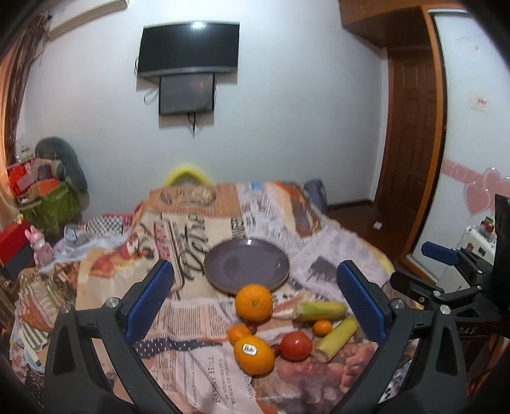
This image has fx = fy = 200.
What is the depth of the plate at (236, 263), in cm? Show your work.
True size: about 19.3 cm
Opposite edges: (204, 269), (288, 261)
Apparent size = sqrt((288 - 204)^2 + (269 - 261)^2) = 84 px
Distance = focal length * true size / apparent size = 200 * 19.3 / 84 = 46.0 cm
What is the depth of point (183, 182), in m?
1.431
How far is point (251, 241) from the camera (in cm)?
51.2
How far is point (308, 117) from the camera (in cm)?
155.9
